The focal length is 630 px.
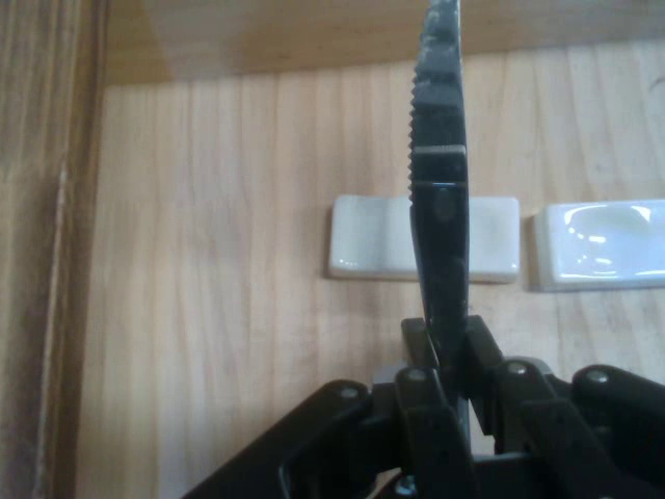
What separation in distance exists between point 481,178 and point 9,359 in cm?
20.0

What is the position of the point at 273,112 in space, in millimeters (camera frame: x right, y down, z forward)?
(-28, -64, 295)

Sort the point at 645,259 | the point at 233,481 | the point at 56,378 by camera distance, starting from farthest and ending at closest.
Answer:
the point at 645,259 → the point at 56,378 → the point at 233,481

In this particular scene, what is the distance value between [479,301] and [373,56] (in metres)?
0.12

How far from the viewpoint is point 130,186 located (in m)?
0.30

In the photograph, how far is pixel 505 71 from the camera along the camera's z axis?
0.947 ft

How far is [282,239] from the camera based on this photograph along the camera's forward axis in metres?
0.28

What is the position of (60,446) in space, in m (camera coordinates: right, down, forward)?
(-0.066, 0.048, 0.154)

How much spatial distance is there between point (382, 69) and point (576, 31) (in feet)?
0.28

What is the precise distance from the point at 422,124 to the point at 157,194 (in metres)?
0.18

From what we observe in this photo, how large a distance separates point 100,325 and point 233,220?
7.5 cm

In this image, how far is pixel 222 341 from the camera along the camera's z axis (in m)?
0.28

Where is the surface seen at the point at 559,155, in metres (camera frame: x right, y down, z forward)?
(0.099, -0.041, 0.277)

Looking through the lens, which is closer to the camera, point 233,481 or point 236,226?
point 233,481

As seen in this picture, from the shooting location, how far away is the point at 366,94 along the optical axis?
0.955 ft

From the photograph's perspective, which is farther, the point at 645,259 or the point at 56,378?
the point at 645,259

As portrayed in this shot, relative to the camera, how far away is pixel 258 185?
288mm

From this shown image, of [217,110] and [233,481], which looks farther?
[217,110]

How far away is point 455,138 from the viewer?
0.15 m

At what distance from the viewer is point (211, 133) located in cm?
29.7

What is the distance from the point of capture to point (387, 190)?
0.28 m

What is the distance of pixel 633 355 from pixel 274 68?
0.20 metres

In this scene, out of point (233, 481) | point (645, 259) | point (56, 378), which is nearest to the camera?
point (233, 481)
